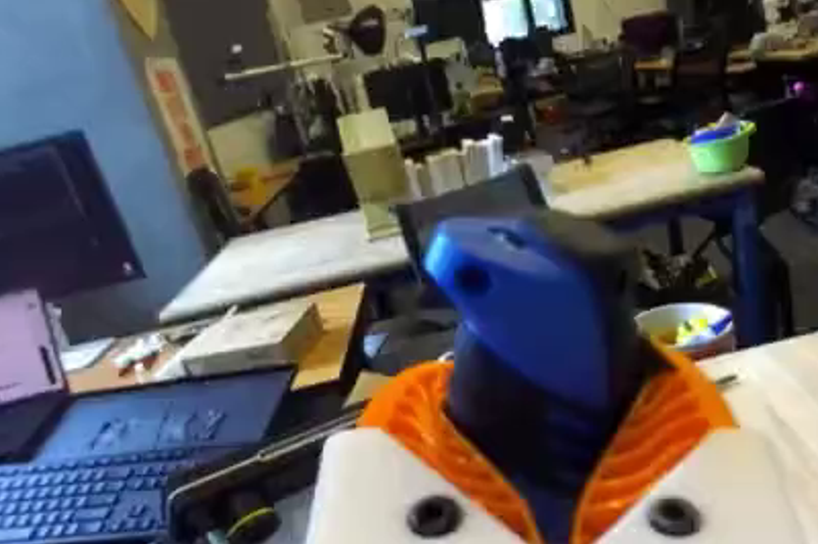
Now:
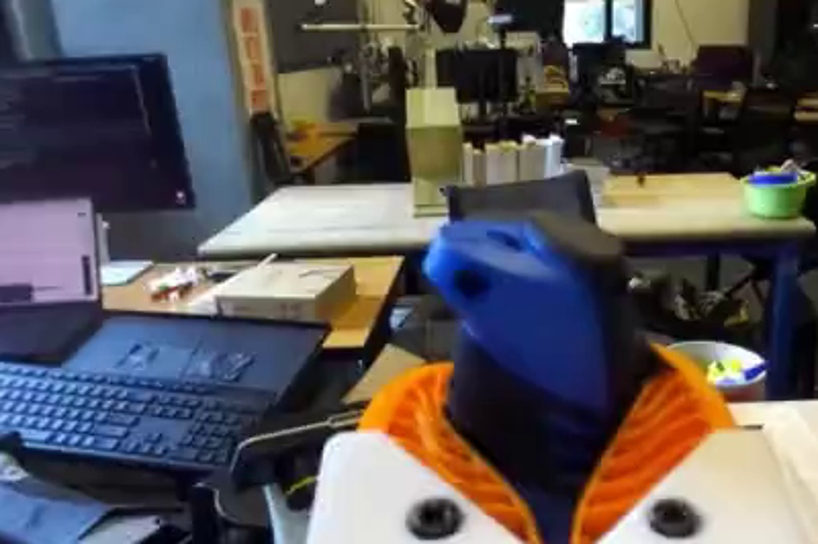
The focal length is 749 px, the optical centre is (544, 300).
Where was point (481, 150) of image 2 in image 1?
[423, 163]
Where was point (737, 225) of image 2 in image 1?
[688, 187]
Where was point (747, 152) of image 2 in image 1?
[689, 114]
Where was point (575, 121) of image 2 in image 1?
[511, 117]
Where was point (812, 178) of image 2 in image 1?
[751, 127]
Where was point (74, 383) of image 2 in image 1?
[48, 474]
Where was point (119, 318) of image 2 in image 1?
[85, 400]
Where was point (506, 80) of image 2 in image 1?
[436, 91]
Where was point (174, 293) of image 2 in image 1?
[140, 365]
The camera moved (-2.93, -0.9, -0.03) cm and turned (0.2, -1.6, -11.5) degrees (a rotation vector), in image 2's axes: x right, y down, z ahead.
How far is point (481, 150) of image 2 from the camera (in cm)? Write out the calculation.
Match in image 1: (423, 163)
Lens distortion: small
With the camera's turn undone = (423, 163) rotated by (-0.2, 1.6, 11.5) degrees = (474, 147)
Disparity in x = 474 − 481 = -7 px, too small to triangulate
Estimated depth ≈ 251.4 cm
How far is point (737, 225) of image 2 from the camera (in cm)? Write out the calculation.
Match in image 1: (688, 187)
Lens distortion: small
With the camera's turn undone = (688, 187) rotated by (-0.2, 1.6, 11.5) degrees = (729, 222)
Disparity in x = 729 − 737 = -8 px, too small to triangulate
Estimated depth ≈ 226.6 cm
